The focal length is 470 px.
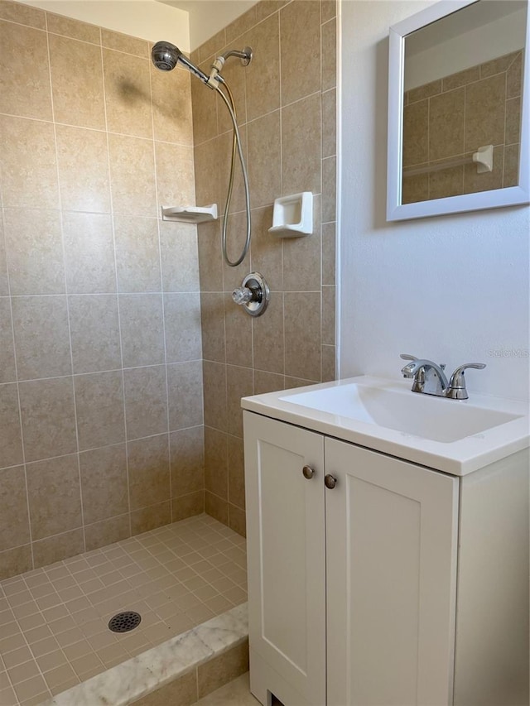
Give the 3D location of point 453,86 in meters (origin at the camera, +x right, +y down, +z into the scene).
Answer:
(0.50, -0.71, 1.26)

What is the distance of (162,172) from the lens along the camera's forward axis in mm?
2207

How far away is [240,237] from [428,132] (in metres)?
0.94

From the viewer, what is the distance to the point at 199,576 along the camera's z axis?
1.93 m

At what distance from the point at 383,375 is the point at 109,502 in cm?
143

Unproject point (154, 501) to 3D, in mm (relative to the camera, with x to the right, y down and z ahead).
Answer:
(-545, 731, 2322)

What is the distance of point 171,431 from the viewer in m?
2.35

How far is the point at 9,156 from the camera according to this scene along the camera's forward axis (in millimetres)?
1821

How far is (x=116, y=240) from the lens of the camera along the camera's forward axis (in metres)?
2.10

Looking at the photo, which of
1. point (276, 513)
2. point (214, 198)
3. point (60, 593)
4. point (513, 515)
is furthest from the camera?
point (214, 198)

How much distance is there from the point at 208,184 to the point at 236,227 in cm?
31

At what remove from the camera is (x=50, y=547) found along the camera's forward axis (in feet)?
6.71

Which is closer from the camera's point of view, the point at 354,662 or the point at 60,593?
the point at 354,662

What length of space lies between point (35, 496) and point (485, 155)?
2.05m

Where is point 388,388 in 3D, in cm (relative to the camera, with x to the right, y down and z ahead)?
(36, 10, 138)

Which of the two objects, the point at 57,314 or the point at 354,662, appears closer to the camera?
the point at 354,662

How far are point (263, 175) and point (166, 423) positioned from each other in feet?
4.09

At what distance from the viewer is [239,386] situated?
2.16 meters

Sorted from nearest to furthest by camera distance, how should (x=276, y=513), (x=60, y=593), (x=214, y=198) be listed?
1. (x=276, y=513)
2. (x=60, y=593)
3. (x=214, y=198)

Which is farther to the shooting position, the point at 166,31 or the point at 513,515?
the point at 166,31

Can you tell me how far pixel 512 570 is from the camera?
1.01 meters

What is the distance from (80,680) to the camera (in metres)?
1.40

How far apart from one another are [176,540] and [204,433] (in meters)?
0.53
